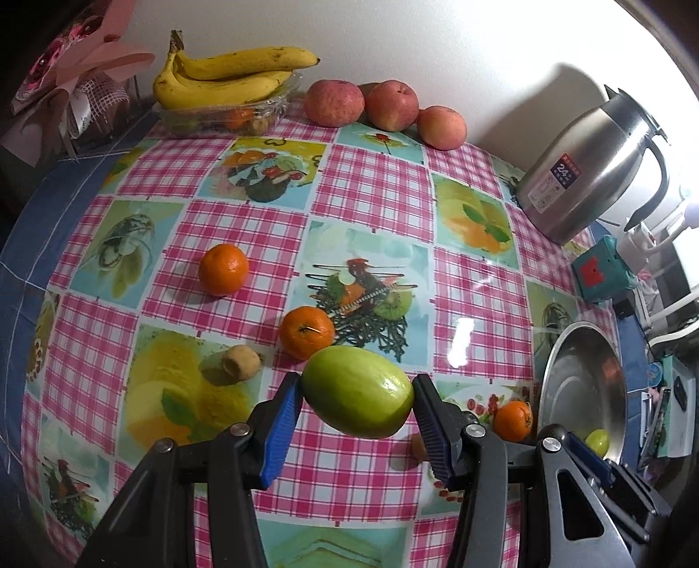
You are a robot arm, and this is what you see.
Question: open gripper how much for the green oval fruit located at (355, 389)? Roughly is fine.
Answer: about 47 millimetres

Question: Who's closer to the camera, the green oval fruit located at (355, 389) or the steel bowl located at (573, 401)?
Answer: the green oval fruit

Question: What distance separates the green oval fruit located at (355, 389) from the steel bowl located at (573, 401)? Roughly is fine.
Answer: about 304 millimetres

